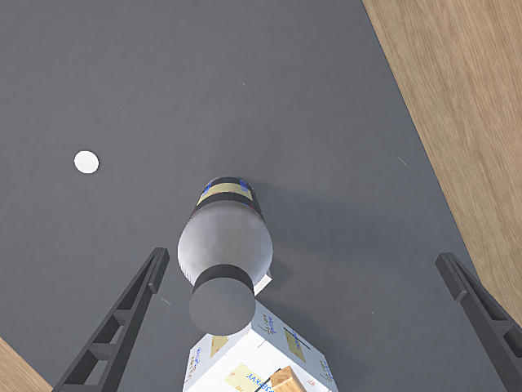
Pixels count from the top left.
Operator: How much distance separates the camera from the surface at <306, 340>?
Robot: Roughly 366 millimetres.
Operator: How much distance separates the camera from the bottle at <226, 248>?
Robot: Roughly 153 millimetres.
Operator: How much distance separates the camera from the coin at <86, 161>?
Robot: Roughly 290 millimetres.
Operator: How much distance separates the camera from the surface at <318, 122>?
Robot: Roughly 306 millimetres.
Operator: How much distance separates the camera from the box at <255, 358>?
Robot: Roughly 289 millimetres.
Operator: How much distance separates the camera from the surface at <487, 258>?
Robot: Roughly 1312 millimetres.
